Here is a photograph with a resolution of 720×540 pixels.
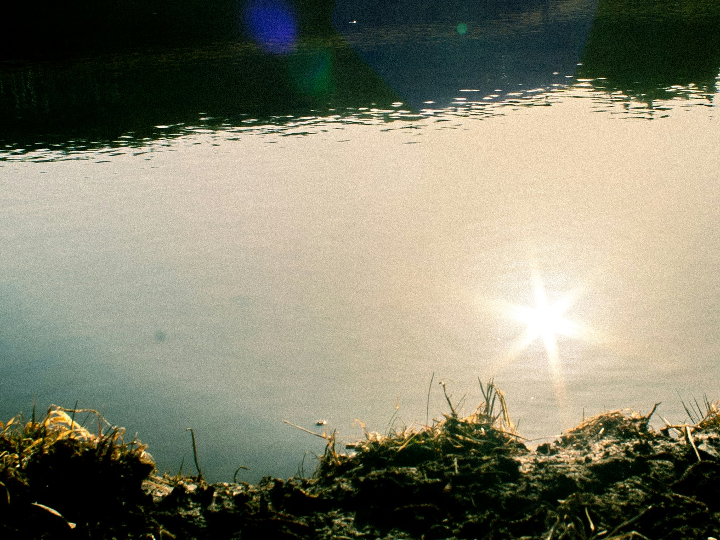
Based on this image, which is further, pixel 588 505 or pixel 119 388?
pixel 119 388

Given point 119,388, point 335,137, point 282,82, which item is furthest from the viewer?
point 282,82

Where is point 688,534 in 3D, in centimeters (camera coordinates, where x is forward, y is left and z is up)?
(316, -96, -77)

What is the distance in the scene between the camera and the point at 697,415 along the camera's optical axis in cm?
461

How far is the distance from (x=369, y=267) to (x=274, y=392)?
156 centimetres

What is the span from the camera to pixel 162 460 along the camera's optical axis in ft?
15.0

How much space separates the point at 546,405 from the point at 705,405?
698 mm

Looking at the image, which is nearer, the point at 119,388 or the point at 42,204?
the point at 119,388

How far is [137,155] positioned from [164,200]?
1438mm

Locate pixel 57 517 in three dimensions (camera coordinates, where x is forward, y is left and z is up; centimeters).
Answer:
(329, 88, -72)

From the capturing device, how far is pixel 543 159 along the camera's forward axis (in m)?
8.67

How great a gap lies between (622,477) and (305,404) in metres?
1.79

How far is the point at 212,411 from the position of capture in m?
4.96

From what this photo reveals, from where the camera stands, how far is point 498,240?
6.85 metres

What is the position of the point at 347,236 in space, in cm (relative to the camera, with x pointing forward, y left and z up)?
(703, 8, 22)

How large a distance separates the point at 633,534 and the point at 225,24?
540 inches

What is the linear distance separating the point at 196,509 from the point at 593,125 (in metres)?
7.05

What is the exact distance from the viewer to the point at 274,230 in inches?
283

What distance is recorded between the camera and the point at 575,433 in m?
4.10

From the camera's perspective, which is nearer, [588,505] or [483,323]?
[588,505]

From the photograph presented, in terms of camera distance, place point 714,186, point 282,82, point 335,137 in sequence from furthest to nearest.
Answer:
point 282,82
point 335,137
point 714,186

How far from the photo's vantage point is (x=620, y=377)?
5.03m

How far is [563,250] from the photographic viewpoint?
6.59m
